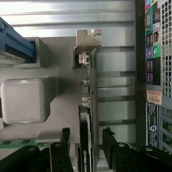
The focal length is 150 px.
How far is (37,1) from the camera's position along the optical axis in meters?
0.23

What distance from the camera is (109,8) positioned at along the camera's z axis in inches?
9.26

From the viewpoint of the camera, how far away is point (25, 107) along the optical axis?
0.300ft

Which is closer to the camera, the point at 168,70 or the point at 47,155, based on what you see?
the point at 47,155

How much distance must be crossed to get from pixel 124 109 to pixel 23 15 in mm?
219

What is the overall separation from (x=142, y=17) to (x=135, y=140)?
7.48 inches

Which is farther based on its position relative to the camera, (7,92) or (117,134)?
(117,134)

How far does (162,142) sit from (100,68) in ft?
0.48

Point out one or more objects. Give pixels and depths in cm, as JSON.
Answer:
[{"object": "bracket", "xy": [88, 38], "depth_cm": 11.2}, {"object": "gpu", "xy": [86, 119], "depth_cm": 16.2}]

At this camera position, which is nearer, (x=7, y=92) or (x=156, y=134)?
(x=7, y=92)

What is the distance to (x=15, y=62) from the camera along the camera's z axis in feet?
0.58

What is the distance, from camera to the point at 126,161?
82 mm

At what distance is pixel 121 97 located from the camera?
0.25 metres

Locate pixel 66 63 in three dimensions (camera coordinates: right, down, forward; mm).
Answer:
(-30, -35, 232)

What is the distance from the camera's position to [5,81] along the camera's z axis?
0.304ft

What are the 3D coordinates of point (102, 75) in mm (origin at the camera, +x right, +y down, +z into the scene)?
(26, -17, 243)

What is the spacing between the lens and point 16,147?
20.7 centimetres
